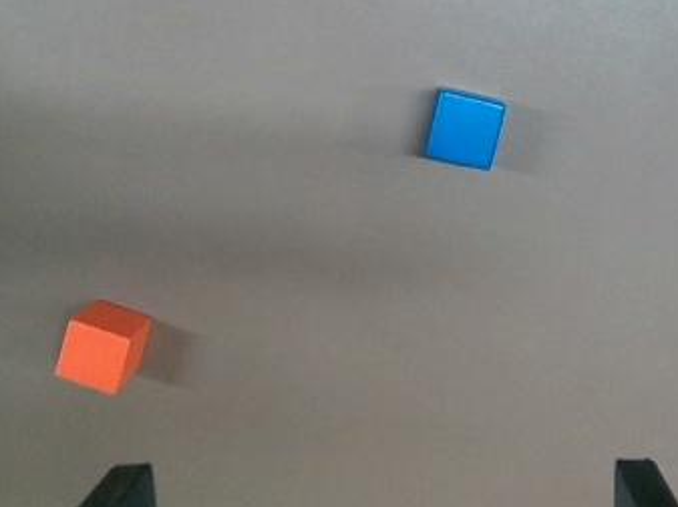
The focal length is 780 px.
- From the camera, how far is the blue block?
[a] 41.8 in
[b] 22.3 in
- [b]
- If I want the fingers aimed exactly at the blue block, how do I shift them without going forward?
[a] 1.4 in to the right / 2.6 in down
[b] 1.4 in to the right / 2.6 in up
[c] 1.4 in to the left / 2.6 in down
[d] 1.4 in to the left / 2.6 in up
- [b]
